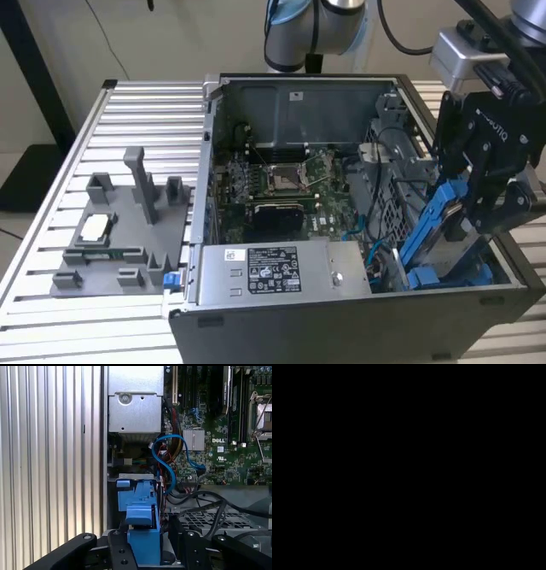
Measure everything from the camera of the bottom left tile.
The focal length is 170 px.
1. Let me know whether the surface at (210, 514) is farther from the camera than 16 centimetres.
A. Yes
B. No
A.
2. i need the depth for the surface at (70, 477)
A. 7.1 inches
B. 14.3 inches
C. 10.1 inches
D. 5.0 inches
B.
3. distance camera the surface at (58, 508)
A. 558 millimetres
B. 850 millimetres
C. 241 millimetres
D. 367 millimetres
D.
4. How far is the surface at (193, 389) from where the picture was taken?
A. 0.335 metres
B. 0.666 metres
A.
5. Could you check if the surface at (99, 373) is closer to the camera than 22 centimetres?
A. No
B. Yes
A.
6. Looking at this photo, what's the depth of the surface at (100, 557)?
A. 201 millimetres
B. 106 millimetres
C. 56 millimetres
B.
